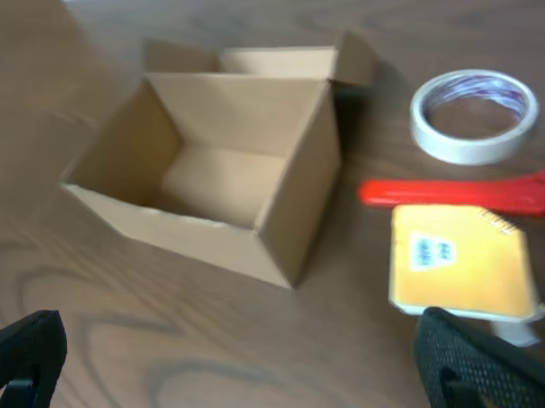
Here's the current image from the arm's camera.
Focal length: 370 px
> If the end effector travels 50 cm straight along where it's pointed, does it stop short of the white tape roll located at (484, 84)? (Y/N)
N
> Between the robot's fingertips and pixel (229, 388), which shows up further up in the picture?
The robot's fingertips
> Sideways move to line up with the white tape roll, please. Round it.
Right: 22 cm
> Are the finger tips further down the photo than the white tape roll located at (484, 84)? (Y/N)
Y
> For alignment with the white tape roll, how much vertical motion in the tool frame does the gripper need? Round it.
Up: 3 cm
